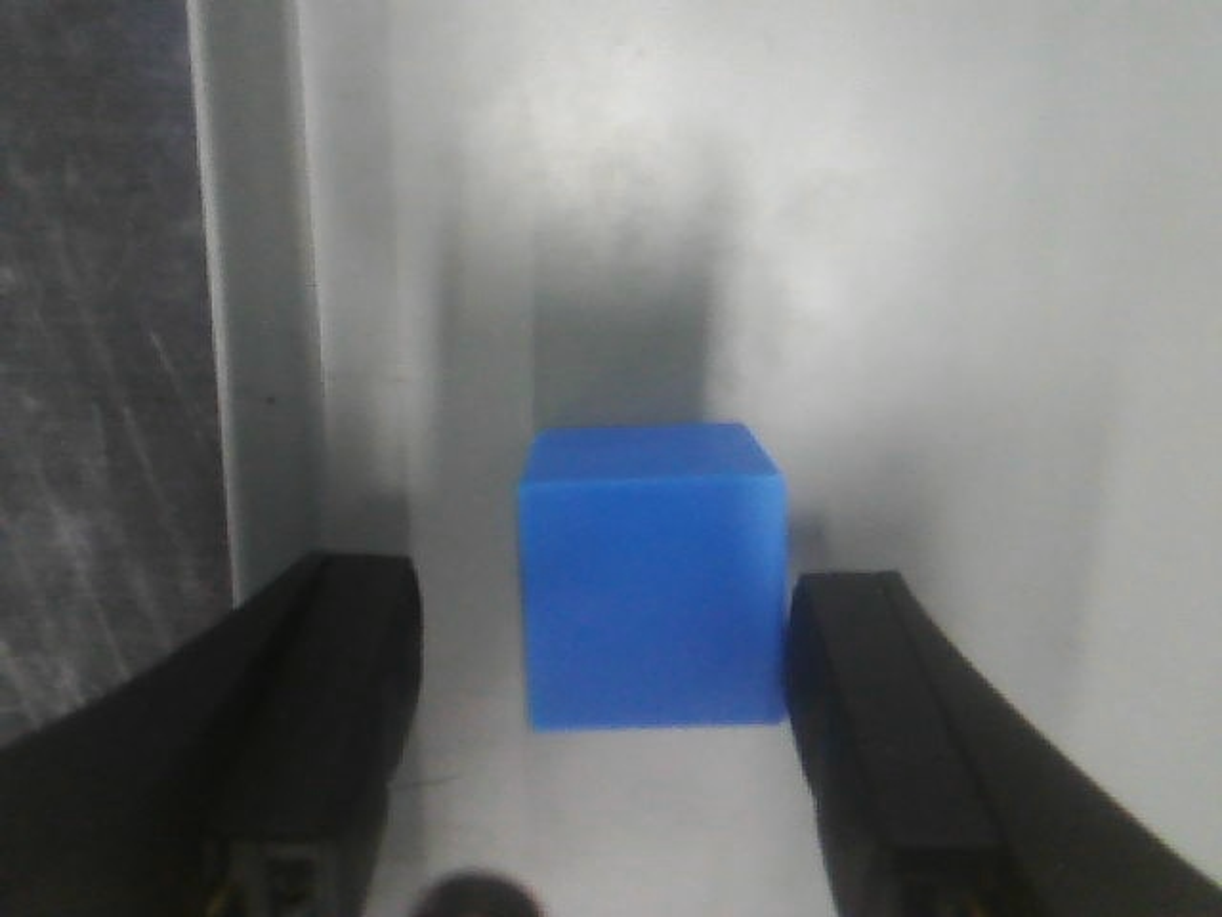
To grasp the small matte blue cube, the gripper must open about 33 millimeters.
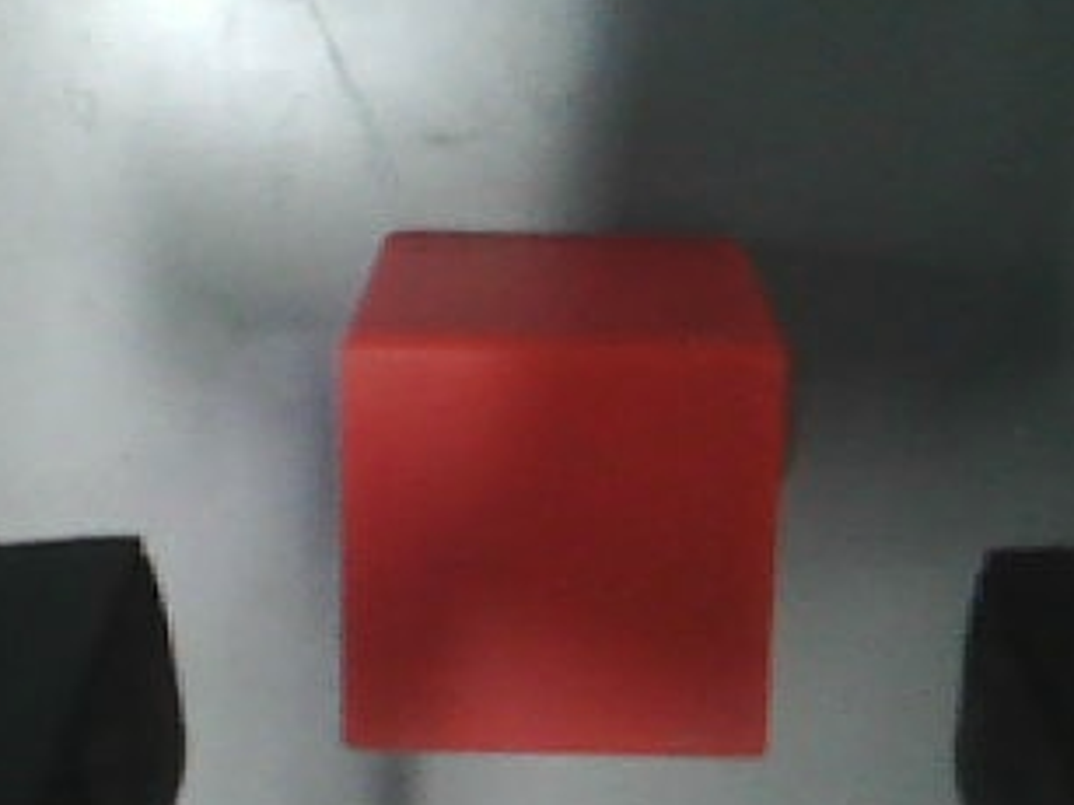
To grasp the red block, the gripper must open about 34 millimeters.
